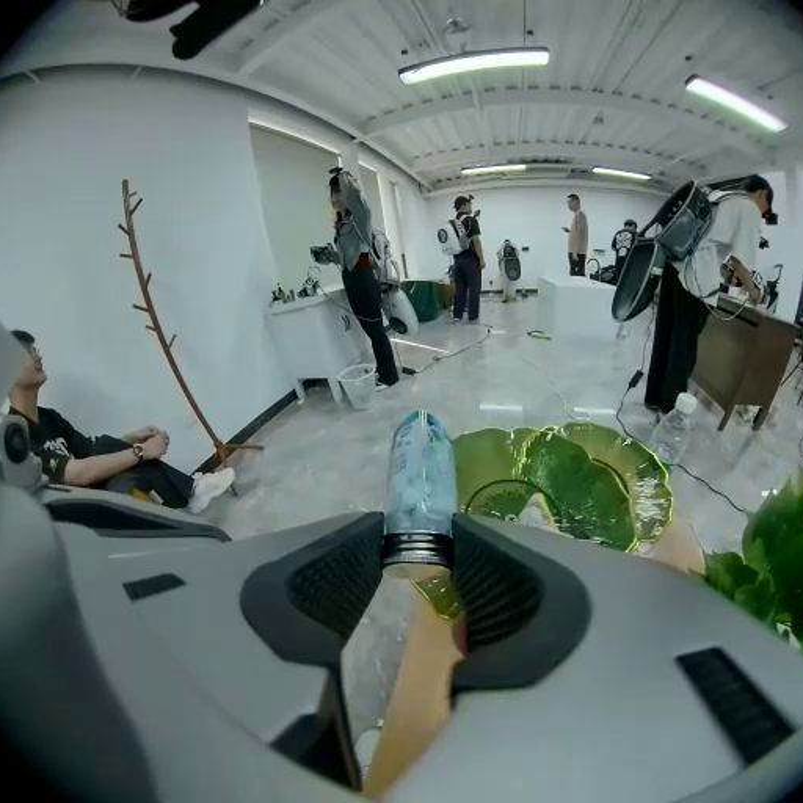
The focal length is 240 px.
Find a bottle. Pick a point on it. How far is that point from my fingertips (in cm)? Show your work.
Where the fingertips would meet: pixel (404, 510), depth ≈ 10.7 cm
Bottle: pixel (416, 551), depth ≈ 9.7 cm
Forward = object depth - fingertip depth = 9.7 - 10.7 = -1.0 cm
Right of the fingertips ≈ 0.6 cm
Down from the fingertips ≈ 1.7 cm
Distance = sqrt(forward^2 + right^2 + down^2) = sqrt((-1.0)^2 + 0.6^2 + 1.7^2) = 2.1 cm
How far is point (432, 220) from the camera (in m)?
4.463
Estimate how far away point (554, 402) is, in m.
1.417
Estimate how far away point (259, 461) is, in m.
1.309
